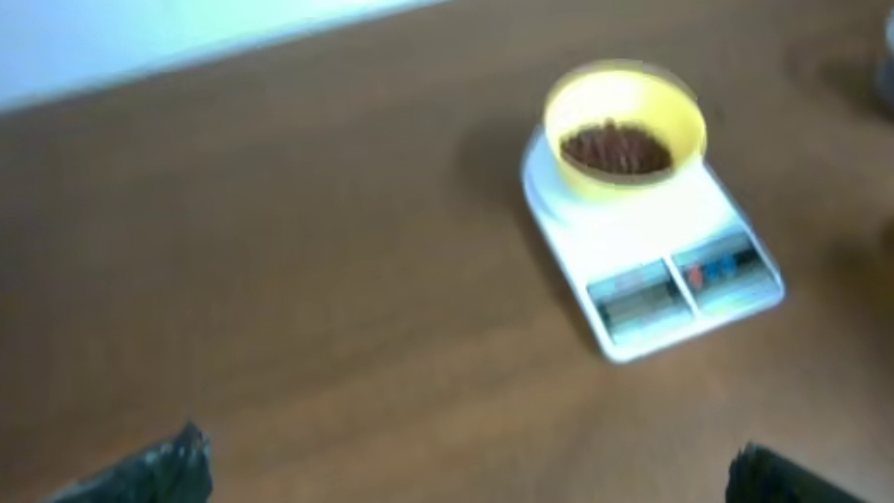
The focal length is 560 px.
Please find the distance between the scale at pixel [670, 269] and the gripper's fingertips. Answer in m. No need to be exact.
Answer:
0.37 m.
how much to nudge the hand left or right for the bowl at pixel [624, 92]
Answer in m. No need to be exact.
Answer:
Right: 0.12 m.
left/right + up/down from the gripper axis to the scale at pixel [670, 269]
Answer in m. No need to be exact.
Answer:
Right: 0.15 m, down: 0.11 m.
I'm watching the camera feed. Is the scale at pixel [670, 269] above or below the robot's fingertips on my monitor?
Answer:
Above.
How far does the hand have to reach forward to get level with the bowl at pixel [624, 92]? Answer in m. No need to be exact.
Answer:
0.41 m.
